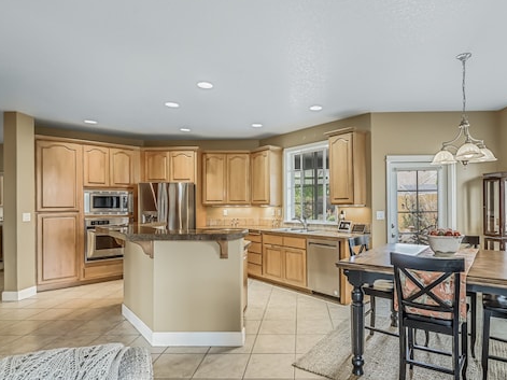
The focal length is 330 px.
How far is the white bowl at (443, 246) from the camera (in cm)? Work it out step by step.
Opposite edges: (427, 239), (462, 240)
Actual span ≈ 27.6 cm
Span in pixels = √((462 - 427)² + (240 - 239)²) = 35 px
Distance = focal length × actual span / span in pixels = 330 × 27.6 / 35 = 260.2 cm
